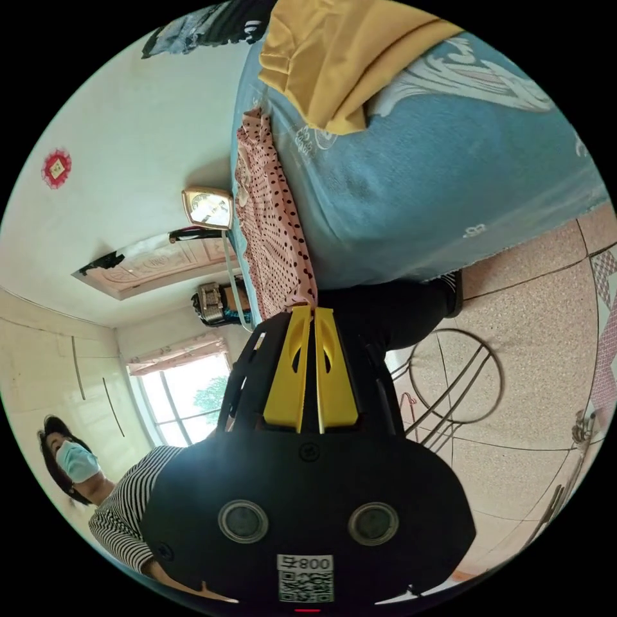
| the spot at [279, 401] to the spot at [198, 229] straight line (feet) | 6.8 |
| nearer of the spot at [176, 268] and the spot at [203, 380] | spot at [176, 268] |
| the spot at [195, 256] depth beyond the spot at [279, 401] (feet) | 6.9 |
